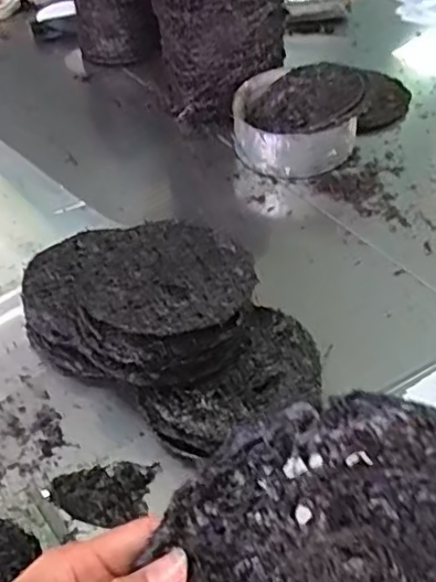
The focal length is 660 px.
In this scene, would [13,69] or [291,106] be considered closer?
[291,106]

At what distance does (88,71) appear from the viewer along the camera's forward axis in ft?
4.666

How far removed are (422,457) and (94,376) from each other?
1.975 ft

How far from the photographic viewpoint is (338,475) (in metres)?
0.251

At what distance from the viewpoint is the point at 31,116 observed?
4.273 ft

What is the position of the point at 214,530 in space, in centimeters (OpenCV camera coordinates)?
(-0.2, 9.5, 25.8)

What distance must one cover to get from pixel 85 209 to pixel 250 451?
850mm

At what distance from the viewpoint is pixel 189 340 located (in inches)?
28.07

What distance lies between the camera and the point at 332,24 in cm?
143.4

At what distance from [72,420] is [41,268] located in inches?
8.16

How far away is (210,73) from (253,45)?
0.083 metres

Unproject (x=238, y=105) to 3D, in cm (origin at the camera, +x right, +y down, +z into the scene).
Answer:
(3.4, -31.2, 111.7)

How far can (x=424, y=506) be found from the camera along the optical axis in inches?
9.55

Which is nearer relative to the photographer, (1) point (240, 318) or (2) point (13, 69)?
(1) point (240, 318)

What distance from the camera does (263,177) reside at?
1.093 metres

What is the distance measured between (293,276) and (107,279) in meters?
0.304

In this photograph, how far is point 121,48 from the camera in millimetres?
1372

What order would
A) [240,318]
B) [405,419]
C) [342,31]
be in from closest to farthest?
[405,419]
[240,318]
[342,31]

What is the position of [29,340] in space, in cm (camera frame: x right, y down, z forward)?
(-24.7, 6.5, 84.1)

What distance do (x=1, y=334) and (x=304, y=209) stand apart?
49.6 cm

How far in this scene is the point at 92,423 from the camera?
77.7 centimetres

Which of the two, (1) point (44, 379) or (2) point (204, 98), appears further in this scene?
(2) point (204, 98)

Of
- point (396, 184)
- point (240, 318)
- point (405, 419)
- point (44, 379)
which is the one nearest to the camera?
point (405, 419)
